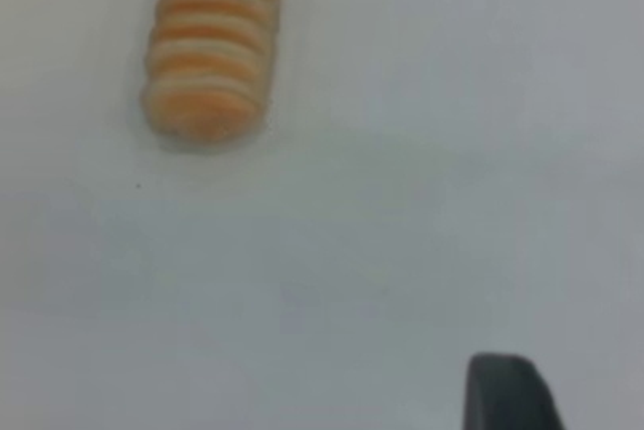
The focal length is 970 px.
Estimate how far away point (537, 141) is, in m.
0.508
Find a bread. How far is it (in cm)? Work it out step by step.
Location: (218, 13)
Edge pixels: (158, 16), (275, 31)
Apparent span = √((275 - 158)² + (31 - 16)²) = 118 px
True span ≈ 6.0 cm
Distance = focal length · true span / apparent span = 970 · 6.0 / 118 = 49.3 cm
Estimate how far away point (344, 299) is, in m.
0.455
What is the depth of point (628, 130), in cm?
51.6
